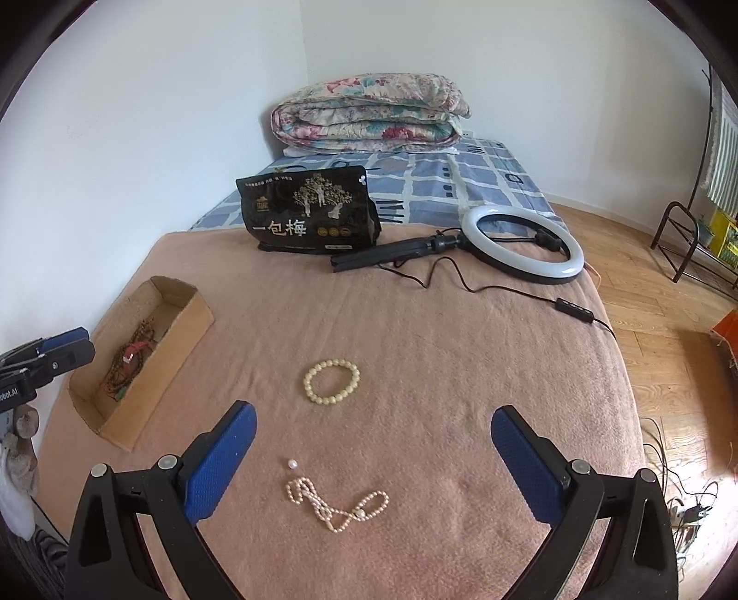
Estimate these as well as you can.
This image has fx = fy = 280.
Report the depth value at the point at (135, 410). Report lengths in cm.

25.4 cm

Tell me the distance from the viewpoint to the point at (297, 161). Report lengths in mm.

949 mm

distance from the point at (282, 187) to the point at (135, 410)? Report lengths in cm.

39.5 cm

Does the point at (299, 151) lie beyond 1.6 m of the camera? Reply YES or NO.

NO

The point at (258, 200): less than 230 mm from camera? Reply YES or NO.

NO

